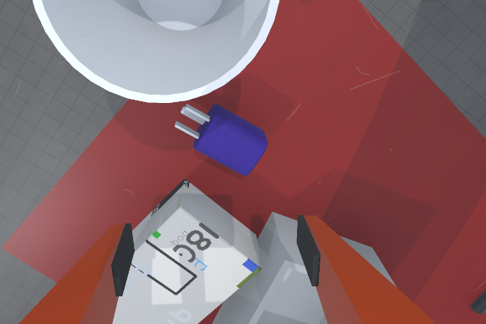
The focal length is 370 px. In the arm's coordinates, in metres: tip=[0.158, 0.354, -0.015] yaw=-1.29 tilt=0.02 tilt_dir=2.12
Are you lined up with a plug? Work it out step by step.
Plug: pixel (226, 137)
Where the gripper would land: (214, 147)
Error right in the image ≈ 0.008 m
Error up in the image ≈ 0.005 m
Image right, in the arm's axes = (cos(yaw), sin(yaw)) = (cos(-1.29), sin(-1.29)) = (0.277, -0.961)
Image up, in the arm's axes = (-sin(yaw), cos(yaw)) = (0.961, 0.277)
Move = error right · image right + error up · image up = 0.008 · (0.277, -0.961) + 0.005 · (0.961, 0.277) = (0.007, -0.006) m
Goal = tip + move = (0.158, 0.354) + (0.007, -0.006) = (0.165, 0.348) m
Distance to move = √(0.007² + (-0.006)²) = 0.009 m
Lined up (within 0.02 m)? 0.009 < 0.02, so yes
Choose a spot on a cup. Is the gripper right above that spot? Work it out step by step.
Cup: pixel (156, 1)
Where the gripper would land: (214, 147)
Error right in the image ≈ -0.031 m
Error up in the image ≈ 0.081 m
Image right, in the arm's axes = (cos(yaw), sin(yaw)) = (cos(-1.29), sin(-1.29)) = (0.277, -0.961)
Image up, in the arm's axes = (-sin(yaw), cos(yaw)) = (0.961, 0.277)
Move = error right · image right + error up · image up = -0.031 · (0.277, -0.961) + 0.081 · (0.961, 0.277) = (0.069, 0.052) m
Goal = tip + move = (0.158, 0.354) + (0.069, 0.052) = (0.227, 0.406) m
Distance to move = √(0.069² + 0.052²) = 0.086 m
Lined up (within 0.02 m)? 0.086 ≥ 0.02, so no
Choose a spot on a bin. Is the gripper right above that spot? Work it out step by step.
Bin: pixel (292, 289)
Where the gripper would land: (214, 147)
Error right in the image ≈ 0.056 m
Error up in the image ≈ -0.134 m
Image right, in the arm's axes = (cos(yaw), sin(yaw)) = (cos(-1.29), sin(-1.29)) = (0.277, -0.961)
Image up, in the arm's axes = (-sin(yaw), cos(yaw)) = (0.961, 0.277)
Move = error right · image right + error up · image up = 0.056 · (0.277, -0.961) + (-0.134) · (0.961, 0.277) = (-0.113, -0.091) m
Goal = tip + move = (0.158, 0.354) + (-0.113, -0.091) = (0.045, 0.263) m
Distance to move = √((-0.113)² + (-0.091)²) = 0.145 m
Lined up (within 0.02 m)? 0.145 ≥ 0.02, so no
